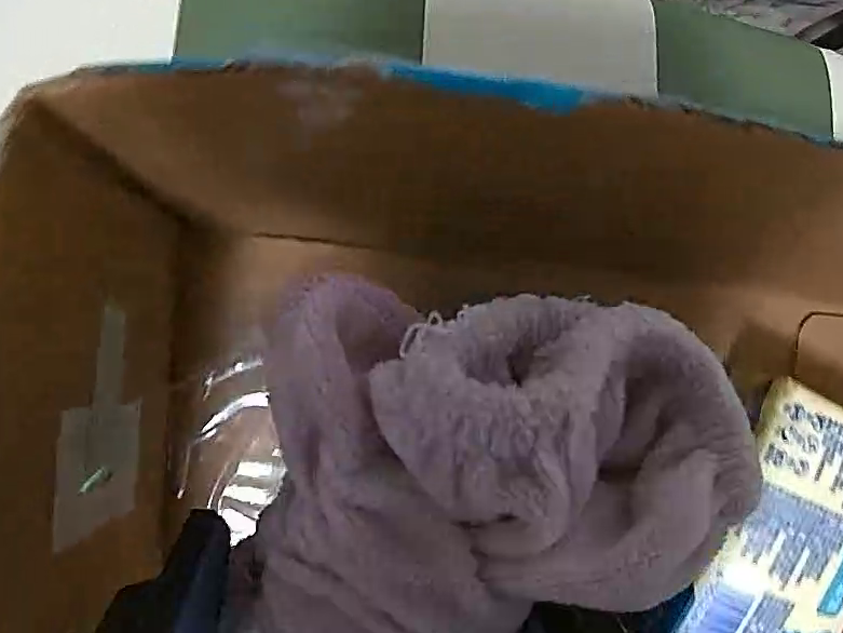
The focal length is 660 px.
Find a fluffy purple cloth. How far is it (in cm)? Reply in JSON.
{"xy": [492, 461], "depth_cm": 8.3}
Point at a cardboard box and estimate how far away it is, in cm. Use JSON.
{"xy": [174, 198], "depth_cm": 14.3}
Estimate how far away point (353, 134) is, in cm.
10.1
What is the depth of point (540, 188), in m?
0.118
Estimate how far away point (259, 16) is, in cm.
18.7
